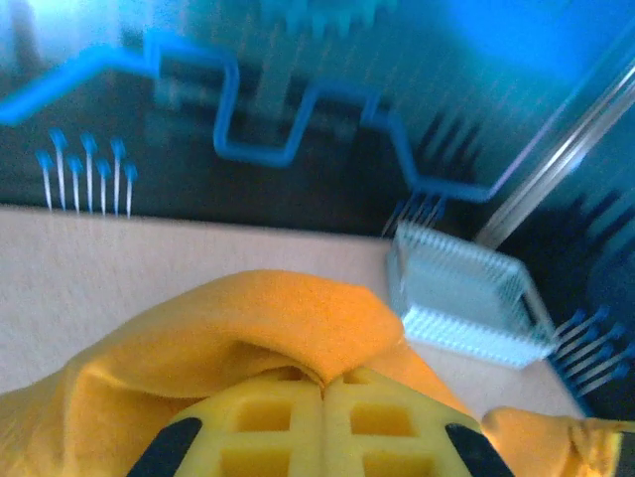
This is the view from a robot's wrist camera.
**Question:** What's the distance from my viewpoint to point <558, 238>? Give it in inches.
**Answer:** about 31.0 in

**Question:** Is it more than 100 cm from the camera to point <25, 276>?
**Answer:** nope

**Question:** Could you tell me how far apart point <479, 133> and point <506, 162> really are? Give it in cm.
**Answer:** about 11.8 cm

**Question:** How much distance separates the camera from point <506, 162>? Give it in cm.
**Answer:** about 77.8 cm

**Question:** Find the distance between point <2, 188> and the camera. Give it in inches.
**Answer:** about 21.6 in

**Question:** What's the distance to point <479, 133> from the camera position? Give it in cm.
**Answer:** about 70.5 cm

